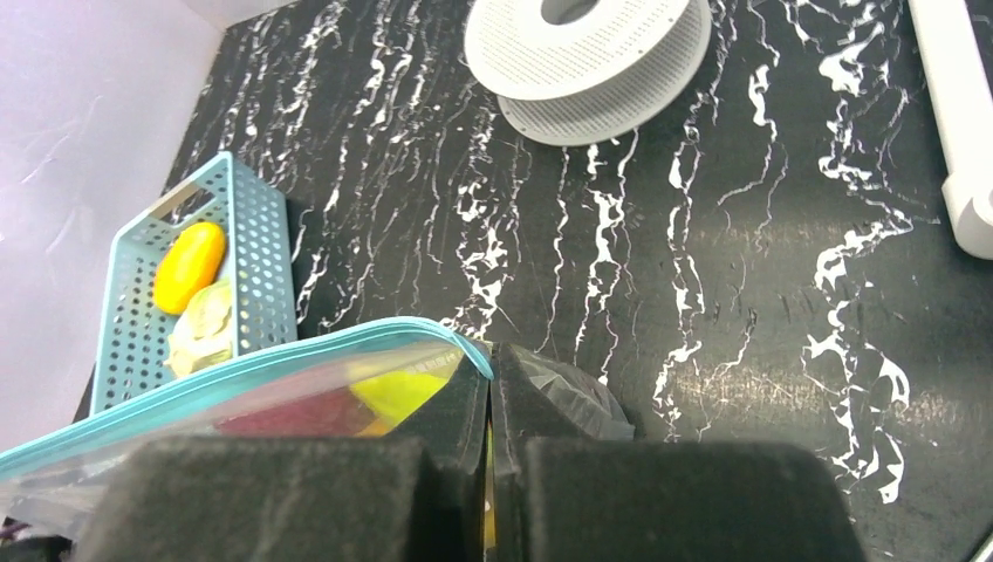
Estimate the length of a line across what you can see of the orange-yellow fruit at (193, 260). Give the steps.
True span ≈ 11.9 cm
Edge pixels: (163, 310), (217, 224)
Apparent span = sqrt((217 - 163)^2 + (310 - 224)^2) = 102 px
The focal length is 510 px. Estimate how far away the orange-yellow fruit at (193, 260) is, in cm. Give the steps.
Depth = focal length * true span / apparent span = 510 * 11.9 / 102 = 59.5 cm
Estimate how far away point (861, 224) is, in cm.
31.8
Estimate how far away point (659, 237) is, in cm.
37.8
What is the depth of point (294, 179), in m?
0.618
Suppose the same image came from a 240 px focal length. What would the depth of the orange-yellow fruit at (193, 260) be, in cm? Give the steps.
Depth = focal length * true span / apparent span = 240 * 11.9 / 102 = 28.0 cm
